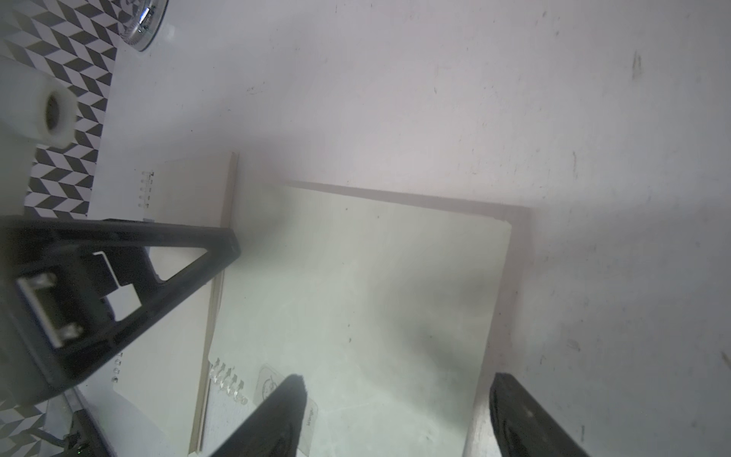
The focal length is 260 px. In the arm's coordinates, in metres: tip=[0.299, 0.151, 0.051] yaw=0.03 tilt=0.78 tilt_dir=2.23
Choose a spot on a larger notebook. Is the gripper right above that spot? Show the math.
Larger notebook: pixel (359, 296)
Going straight down, the gripper lands at: (416, 355)
Gap right in the picture ≈ -0.034 m
Gap up in the picture ≈ 0.025 m
Picture right, in the arm's axes = (cos(yaw), sin(yaw)) = (cos(0.03), sin(0.03)) = (1.000, 0.030)
Picture up, in the arm's axes = (-sin(yaw), cos(yaw)) = (-0.030, 1.000)
Move = gap right × picture right + gap up × picture up = -0.034 × (1.000, 0.030) + 0.025 × (-0.030, 1.000) = (-0.035, 0.024) m
Target = tip + move = (0.299, 0.151) + (-0.035, 0.024) = (0.264, 0.175) m
Length of the move = √((-0.035)² + 0.024²) = 0.042 m
Lined up (within 0.02 m)? 0.042 ≥ 0.02, so no
